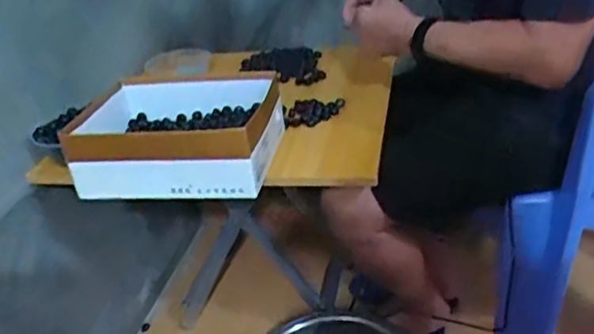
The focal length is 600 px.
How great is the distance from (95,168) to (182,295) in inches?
18.53

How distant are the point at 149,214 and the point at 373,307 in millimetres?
512

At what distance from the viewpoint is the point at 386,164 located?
1.192 metres

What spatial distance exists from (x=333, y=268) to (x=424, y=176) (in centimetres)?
27.4

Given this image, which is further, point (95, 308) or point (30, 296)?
point (95, 308)

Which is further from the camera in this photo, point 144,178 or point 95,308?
point 95,308

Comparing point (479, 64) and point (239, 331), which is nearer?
point (479, 64)

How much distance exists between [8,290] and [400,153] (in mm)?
716

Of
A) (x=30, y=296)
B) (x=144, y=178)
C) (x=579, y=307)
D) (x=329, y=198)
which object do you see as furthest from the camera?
(x=579, y=307)

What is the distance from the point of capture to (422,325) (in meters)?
1.209

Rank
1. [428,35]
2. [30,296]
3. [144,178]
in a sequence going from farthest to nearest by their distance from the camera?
[30,296] → [144,178] → [428,35]

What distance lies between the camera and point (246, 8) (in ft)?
5.034

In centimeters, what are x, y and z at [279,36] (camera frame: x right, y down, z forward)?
(-4.7, -34.7, 158.9)

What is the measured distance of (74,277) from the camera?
43.00 inches

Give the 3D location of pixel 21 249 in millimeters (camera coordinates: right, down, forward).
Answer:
(-437, 131, 947)

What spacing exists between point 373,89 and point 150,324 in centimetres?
68.8

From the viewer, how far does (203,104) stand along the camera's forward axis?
0.929 m

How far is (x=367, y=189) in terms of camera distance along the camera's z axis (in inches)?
32.76

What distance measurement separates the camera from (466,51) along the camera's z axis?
2.409ft

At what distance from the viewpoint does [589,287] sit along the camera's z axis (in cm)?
115.7

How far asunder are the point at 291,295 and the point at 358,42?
543mm

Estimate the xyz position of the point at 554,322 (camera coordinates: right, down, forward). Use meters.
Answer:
(0.405, 0.245, 0.940)

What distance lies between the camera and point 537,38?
0.663m
